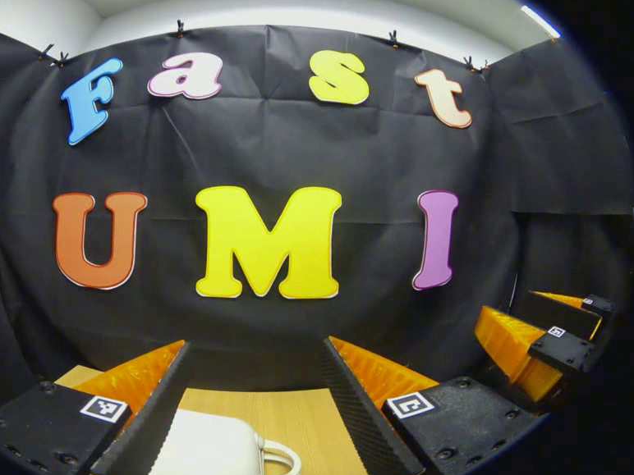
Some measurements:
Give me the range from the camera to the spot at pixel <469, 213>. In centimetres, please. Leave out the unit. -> 66.3
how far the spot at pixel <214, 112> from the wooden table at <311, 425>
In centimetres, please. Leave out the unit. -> 90.7
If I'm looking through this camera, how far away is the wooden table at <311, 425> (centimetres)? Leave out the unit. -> 48.2
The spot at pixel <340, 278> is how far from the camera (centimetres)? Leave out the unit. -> 61.5
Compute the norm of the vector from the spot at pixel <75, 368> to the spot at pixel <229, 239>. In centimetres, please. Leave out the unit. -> 67.0
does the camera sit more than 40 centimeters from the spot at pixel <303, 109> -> yes
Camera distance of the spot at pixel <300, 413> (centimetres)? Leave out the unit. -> 53.0
